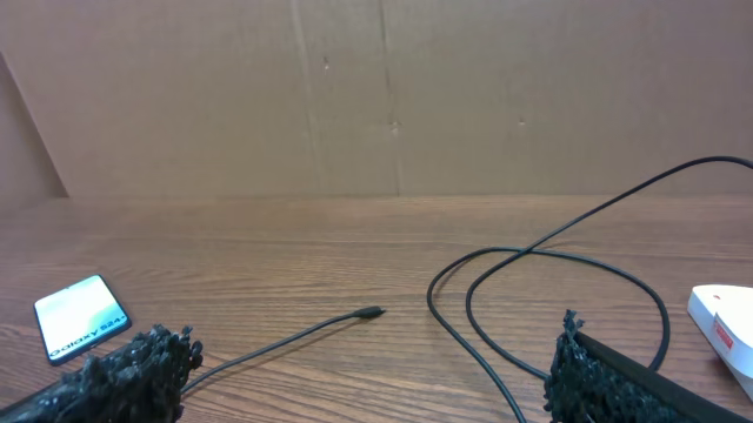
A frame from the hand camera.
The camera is 26.0 cm above the work surface.
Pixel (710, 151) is 5.9 cm above the work surface.
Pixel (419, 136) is 9.9 cm above the work surface.
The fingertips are 18.9 cm off the work surface.
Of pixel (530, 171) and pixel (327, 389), pixel (327, 389) is lower.
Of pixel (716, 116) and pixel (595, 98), pixel (595, 98) is higher.
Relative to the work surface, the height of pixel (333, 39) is 25.8 cm.
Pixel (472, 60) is 20.6 cm above the work surface.
